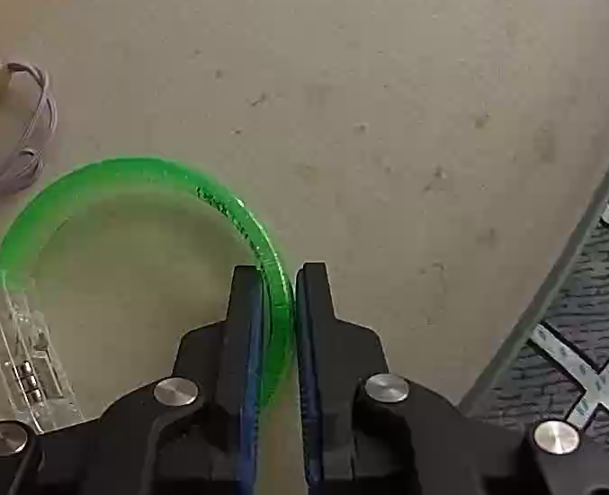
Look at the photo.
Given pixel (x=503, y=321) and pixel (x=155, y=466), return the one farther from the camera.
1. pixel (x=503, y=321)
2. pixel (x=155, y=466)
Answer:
1
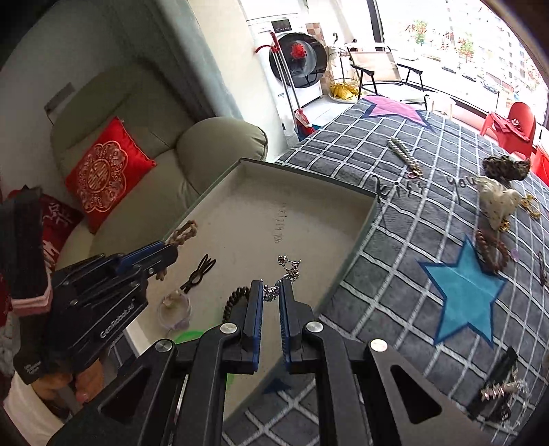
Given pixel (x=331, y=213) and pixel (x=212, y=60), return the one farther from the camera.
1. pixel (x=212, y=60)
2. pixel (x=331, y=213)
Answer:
1
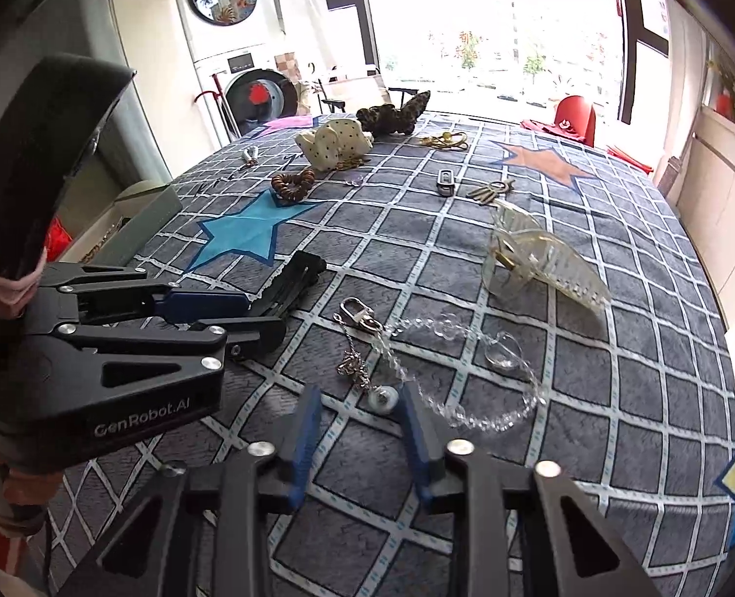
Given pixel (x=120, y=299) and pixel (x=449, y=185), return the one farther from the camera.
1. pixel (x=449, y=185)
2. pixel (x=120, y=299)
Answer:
1
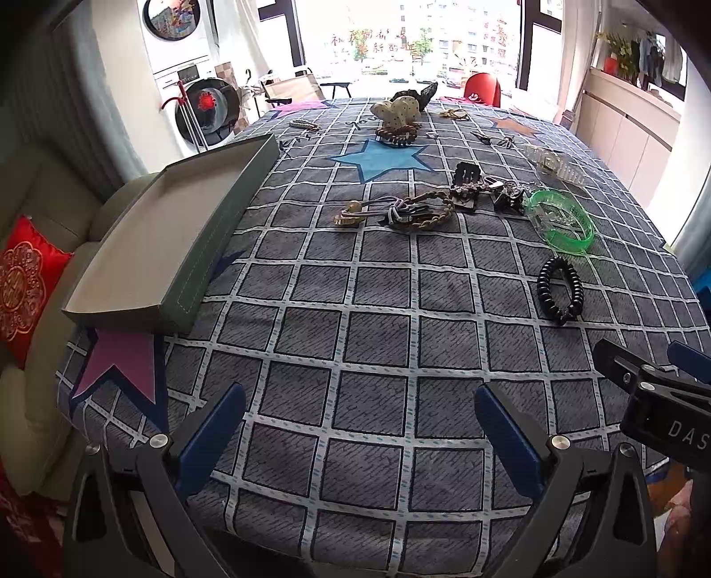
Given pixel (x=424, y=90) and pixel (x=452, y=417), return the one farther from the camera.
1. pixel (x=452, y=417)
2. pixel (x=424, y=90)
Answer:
2
